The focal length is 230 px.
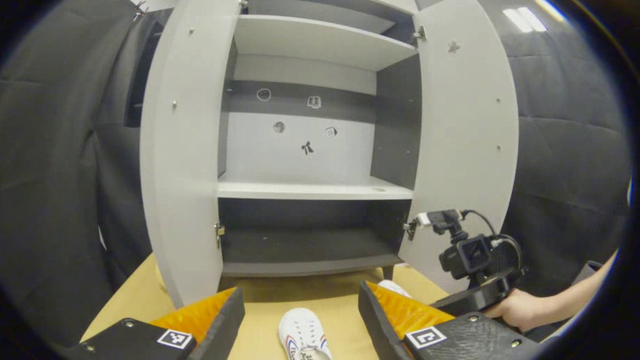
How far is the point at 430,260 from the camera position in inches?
16.61

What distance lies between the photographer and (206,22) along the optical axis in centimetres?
18.9

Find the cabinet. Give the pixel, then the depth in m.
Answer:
(308, 135), 0.650 m

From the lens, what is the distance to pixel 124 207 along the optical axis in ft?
1.888

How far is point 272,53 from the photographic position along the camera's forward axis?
558 mm

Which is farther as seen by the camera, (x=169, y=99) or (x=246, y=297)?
(x=246, y=297)

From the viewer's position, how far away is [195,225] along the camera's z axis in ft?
0.866

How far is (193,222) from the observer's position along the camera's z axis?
0.835 feet

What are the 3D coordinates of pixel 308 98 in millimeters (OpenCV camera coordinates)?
(-32, -276, 623)

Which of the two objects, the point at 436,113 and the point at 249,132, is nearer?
the point at 436,113

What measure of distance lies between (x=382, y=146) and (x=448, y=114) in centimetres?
27.8

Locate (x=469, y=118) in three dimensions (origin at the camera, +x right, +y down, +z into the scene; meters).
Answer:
(0.293, -0.133, 0.342)

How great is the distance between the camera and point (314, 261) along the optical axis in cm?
49.2

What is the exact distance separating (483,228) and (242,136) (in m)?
0.629

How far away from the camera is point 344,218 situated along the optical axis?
755 millimetres

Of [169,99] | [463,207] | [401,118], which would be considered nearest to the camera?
[169,99]

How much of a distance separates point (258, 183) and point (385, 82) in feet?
1.714

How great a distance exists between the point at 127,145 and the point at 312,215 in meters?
0.704
